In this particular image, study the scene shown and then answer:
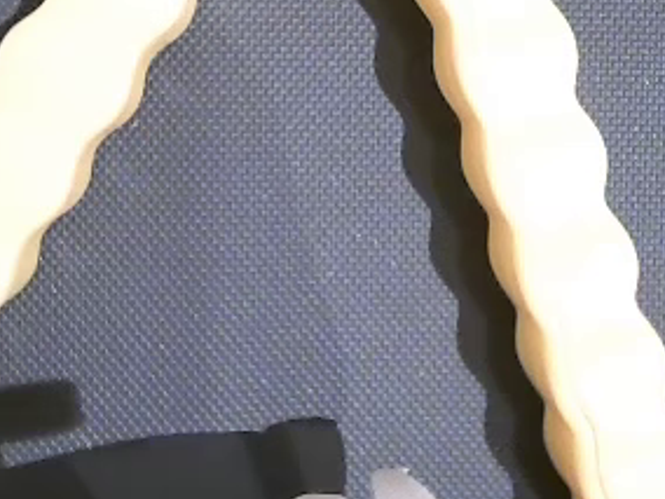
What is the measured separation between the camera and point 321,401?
12.6 cm

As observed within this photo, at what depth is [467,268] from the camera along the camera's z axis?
12.5 centimetres

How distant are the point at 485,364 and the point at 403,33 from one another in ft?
0.11

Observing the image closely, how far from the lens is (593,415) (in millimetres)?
115

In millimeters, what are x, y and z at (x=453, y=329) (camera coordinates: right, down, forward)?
(12, 8, 126)

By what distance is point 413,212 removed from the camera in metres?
0.12

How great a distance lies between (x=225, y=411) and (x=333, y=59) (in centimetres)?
3.6

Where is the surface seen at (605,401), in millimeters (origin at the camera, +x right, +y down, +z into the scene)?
(25, 14, 115)

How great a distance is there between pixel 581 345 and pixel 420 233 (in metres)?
0.02

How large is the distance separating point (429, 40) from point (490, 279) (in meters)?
0.02

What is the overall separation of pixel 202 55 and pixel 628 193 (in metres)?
0.04

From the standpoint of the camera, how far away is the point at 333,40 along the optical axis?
12.2 cm

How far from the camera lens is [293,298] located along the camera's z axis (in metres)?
0.12

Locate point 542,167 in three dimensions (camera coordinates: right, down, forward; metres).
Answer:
(0.018, -0.007, 0.112)

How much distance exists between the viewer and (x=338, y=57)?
123mm

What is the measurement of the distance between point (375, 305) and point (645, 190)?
29 millimetres

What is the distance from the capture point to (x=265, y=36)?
0.12 meters

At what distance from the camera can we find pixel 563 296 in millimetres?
114
